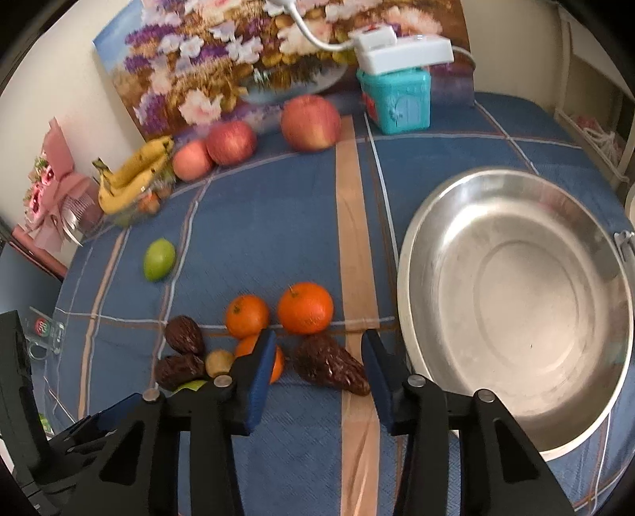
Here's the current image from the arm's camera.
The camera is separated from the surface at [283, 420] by 14.8 cm.
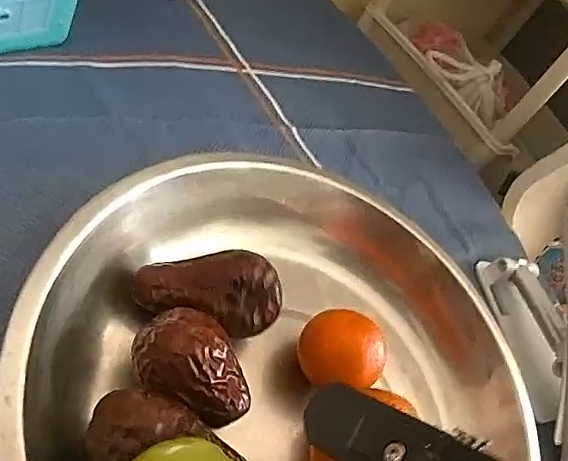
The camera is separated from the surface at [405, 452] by 10.4 cm.
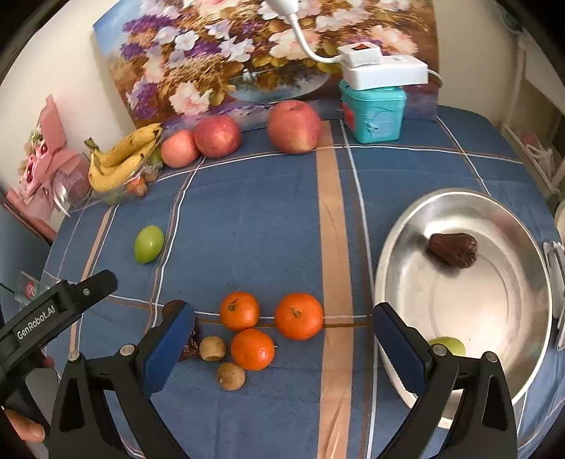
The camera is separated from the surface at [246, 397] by 15.1 cm.
